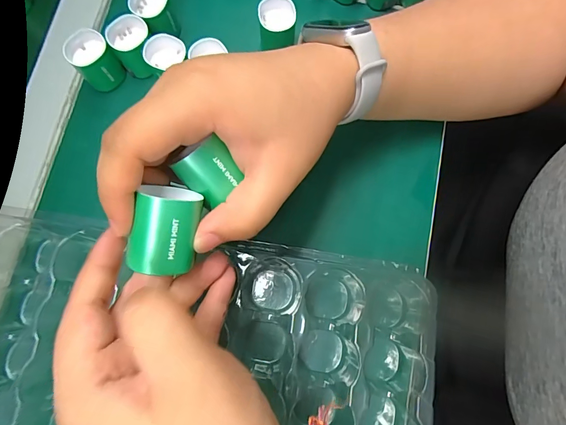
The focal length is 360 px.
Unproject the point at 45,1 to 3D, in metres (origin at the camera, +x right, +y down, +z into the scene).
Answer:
(-0.557, -0.496, 0.838)

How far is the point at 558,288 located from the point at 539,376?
46 mm

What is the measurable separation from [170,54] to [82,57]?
67mm

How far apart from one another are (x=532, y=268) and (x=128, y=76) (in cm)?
31.8

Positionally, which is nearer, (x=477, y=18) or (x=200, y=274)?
(x=200, y=274)

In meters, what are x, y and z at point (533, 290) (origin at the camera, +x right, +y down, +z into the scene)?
(0.140, 0.044, 0.198)

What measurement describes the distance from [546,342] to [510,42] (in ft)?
0.59

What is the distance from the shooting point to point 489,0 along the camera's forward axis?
0.730 ft

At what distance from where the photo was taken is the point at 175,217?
0.15 metres

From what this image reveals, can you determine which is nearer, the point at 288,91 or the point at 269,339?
the point at 288,91

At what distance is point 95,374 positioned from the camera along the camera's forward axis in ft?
0.44

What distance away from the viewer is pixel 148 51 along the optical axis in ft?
0.84

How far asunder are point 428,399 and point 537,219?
0.12 metres

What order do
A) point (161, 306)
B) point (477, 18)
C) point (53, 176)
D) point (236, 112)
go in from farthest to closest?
point (53, 176) → point (477, 18) → point (236, 112) → point (161, 306)

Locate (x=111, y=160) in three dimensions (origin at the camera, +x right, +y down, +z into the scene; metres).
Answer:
(-0.067, -0.020, 0.139)

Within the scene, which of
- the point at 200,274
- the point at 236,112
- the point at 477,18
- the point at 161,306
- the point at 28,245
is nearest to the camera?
the point at 161,306

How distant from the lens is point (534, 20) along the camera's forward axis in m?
0.23

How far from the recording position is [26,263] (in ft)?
0.82

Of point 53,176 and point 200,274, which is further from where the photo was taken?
point 53,176

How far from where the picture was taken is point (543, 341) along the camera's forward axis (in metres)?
0.18

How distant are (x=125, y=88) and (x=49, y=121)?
0.215ft

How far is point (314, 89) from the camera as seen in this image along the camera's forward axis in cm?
16.7

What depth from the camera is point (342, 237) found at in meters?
0.27
